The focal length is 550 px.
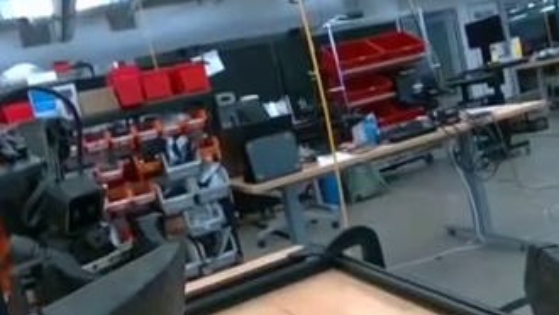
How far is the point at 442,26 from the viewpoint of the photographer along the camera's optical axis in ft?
17.921

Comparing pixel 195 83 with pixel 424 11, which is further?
pixel 424 11

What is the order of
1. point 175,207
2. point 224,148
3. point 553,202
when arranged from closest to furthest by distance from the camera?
point 175,207, point 224,148, point 553,202

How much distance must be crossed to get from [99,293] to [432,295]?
1.910 feet

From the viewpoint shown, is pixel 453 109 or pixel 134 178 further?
pixel 453 109

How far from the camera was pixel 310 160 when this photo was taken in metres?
2.603

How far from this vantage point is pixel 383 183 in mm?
5237

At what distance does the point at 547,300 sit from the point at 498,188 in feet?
14.549

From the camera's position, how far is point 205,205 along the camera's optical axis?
2.393 metres

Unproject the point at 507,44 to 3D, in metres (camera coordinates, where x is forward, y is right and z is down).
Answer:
(5.253, 2.205, -1.087)

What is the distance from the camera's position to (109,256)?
56.9 centimetres

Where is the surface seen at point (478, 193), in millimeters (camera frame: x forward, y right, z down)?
(3199, 1178, 217)

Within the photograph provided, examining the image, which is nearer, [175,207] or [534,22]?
[175,207]

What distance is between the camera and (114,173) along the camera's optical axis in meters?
2.348

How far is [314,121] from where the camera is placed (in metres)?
2.810

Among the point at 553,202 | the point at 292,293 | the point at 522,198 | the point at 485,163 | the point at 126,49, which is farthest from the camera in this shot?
the point at 126,49

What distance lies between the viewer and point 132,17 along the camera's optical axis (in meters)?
5.140

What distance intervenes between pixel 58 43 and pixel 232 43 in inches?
61.79

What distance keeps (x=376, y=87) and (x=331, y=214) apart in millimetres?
1424

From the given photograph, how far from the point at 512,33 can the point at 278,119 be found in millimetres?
3916

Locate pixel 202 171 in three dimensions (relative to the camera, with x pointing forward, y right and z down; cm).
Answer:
(240.7, -33.3, 6.4)

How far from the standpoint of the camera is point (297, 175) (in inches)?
96.19

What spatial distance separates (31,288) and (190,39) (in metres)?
4.934
